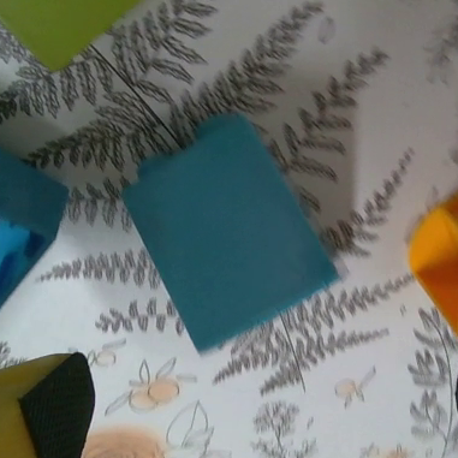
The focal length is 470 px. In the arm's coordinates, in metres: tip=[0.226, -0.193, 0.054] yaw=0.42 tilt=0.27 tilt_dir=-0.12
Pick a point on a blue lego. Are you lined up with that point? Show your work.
Blue lego: at (235, 249)
Going straight down, the gripper lands at: (236, 245)
Error right in the image ≈ -0.004 m
Error up in the image ≈ 0.020 m
Image right, in the arm's axes = (cos(yaw), sin(yaw)) = (cos(0.42), sin(0.42)) = (0.913, 0.408)
Image up, in the arm's axes = (-sin(yaw), cos(yaw)) = (-0.408, 0.913)
Move = error right × image right + error up × image up = -0.004 × (0.913, 0.408) + 0.020 × (-0.408, 0.913) = (-0.012, 0.017) m
Target = tip + move = (0.226, -0.193) + (-0.012, 0.017) = (0.214, -0.176) m
Distance to move = √((-0.012)² + 0.017²) = 0.021 m
Lined up (within 0.02 m)? 0.021 ≥ 0.02, so no
